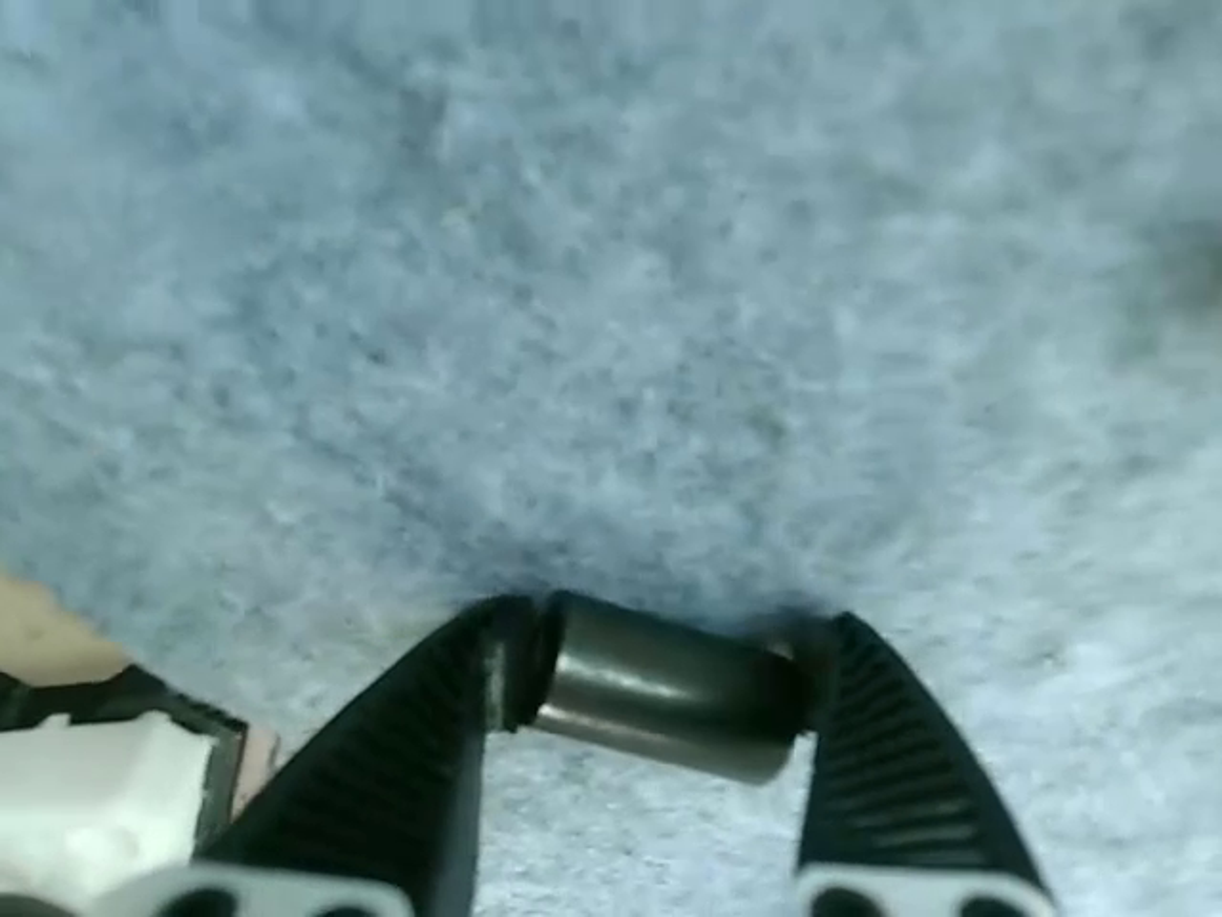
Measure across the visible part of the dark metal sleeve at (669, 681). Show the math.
True span ≈ 1.8 cm
Opposite edges: (650, 756), (684, 627)
Apparent span = √((684 - 650)² + (756 - 627)²) = 133 px
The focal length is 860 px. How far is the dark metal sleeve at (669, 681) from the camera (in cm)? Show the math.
Distance = focal length × true span / apparent span = 860 × 1.8 / 133 = 11.6 cm
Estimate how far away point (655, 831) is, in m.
0.157
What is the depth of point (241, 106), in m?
0.071
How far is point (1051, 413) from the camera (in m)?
0.094
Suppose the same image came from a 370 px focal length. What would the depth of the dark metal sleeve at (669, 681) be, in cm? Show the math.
Distance = focal length × true span / apparent span = 370 × 1.8 / 133 = 5.0 cm
